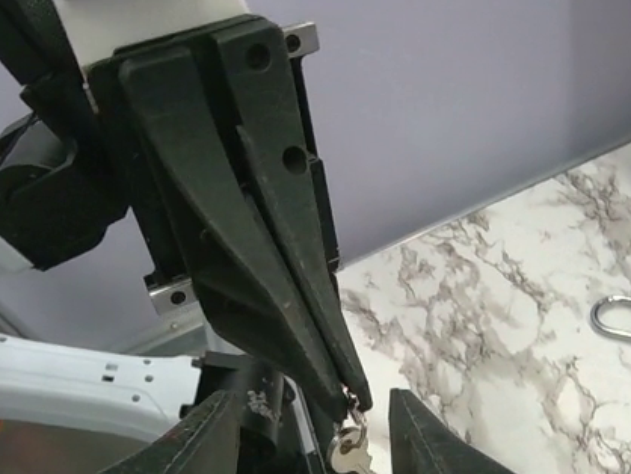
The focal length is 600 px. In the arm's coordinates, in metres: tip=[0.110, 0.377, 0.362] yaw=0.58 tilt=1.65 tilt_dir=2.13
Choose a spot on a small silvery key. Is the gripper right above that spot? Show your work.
Small silvery key: pixel (349, 450)
Spot straight below the gripper: below the image
Gap right in the image ≈ -0.002 m
Gap up in the image ≈ 0.011 m
Image right, in the arm's axes = (cos(yaw), sin(yaw)) = (cos(0.58), sin(0.58)) = (0.836, 0.548)
Image up, in the arm's axes = (-sin(yaw), cos(yaw)) = (-0.548, 0.836)
Move = gap right * image right + gap up * image up = -0.002 * (0.836, 0.548) + 0.011 * (-0.548, 0.836) = (-0.008, 0.008) m
Goal = tip + move = (0.110, 0.377) + (-0.008, 0.008) = (0.102, 0.385) m
Distance to move = sqrt((-0.008)^2 + 0.008^2) = 0.011 m
Lined up (within 0.02 m)? 0.011 < 0.02, so yes
